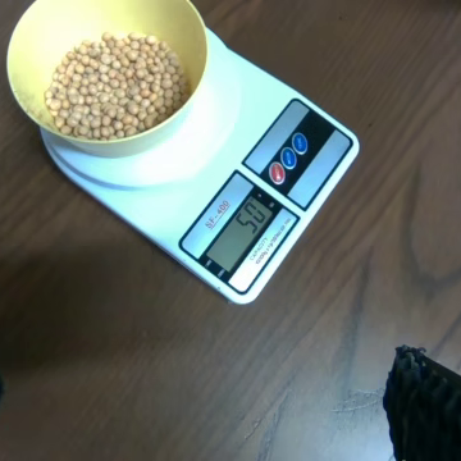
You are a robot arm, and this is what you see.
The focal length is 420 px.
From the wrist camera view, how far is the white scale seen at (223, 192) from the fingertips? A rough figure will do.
20 centimetres
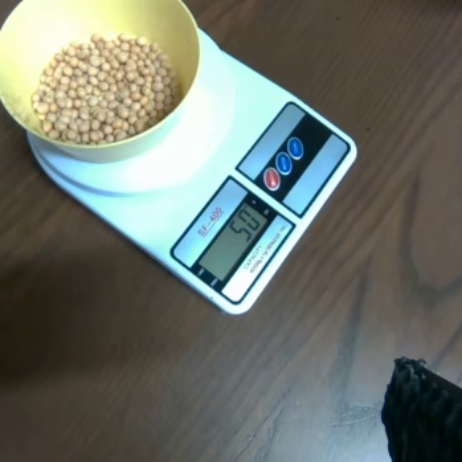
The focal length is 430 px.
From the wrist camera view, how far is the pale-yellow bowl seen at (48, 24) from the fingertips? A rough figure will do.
26 centimetres
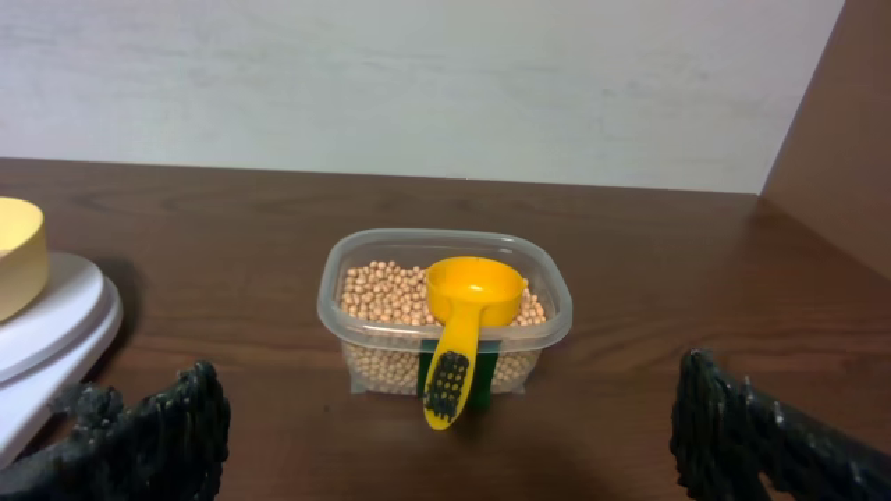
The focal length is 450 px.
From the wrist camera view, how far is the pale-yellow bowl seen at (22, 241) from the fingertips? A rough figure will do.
31 centimetres
